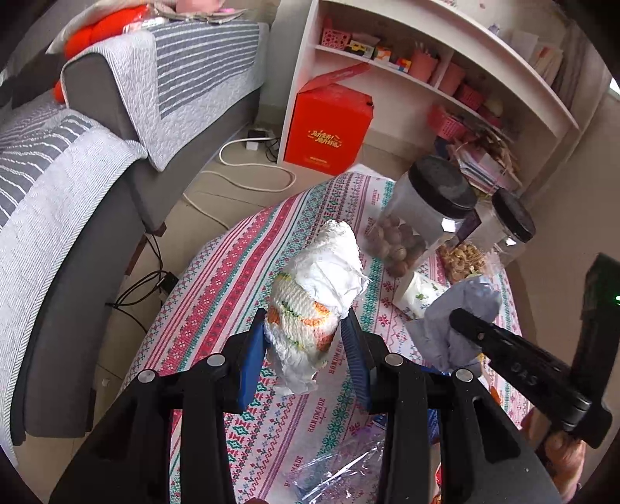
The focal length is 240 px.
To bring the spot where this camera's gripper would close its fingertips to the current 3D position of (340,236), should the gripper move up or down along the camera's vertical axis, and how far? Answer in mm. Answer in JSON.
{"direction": "up", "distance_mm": 45}

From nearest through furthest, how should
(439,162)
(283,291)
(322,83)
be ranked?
(283,291) → (439,162) → (322,83)

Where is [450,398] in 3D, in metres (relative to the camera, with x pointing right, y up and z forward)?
(0.047, -0.047, 0.057)

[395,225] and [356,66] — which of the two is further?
[356,66]

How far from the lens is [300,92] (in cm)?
65.8

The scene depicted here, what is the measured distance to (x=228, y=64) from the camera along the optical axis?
50.1 cm

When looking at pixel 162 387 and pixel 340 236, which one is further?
pixel 340 236

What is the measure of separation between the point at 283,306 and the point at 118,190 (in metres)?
0.469

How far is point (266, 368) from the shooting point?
0.234 m

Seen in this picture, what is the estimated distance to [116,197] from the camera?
356 millimetres

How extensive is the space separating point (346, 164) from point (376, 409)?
877 mm

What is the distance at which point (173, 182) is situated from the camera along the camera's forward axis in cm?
54.9

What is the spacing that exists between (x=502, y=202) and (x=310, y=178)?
689 mm

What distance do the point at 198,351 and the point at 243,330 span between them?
0.187ft

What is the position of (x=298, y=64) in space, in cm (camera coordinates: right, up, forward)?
(-2.2, 57.2, 54.4)

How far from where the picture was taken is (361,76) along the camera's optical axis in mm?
828

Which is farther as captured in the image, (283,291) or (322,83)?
(322,83)

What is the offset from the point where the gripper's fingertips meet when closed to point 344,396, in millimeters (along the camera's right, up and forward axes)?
(43, -122, 101)

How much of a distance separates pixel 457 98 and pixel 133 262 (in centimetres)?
130.4

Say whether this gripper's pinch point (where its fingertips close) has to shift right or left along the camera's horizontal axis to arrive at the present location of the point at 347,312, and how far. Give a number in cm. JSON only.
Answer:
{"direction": "right", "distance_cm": 2.0}

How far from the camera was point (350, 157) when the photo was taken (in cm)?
81.1

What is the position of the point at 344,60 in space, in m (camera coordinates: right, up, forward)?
(0.160, 0.816, 0.738)

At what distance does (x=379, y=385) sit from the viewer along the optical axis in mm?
68

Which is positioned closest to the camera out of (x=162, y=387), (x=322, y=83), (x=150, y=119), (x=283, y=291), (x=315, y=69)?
(x=162, y=387)

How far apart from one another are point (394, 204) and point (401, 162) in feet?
3.210

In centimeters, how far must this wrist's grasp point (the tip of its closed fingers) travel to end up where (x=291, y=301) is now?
3.1

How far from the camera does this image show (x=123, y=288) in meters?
0.471
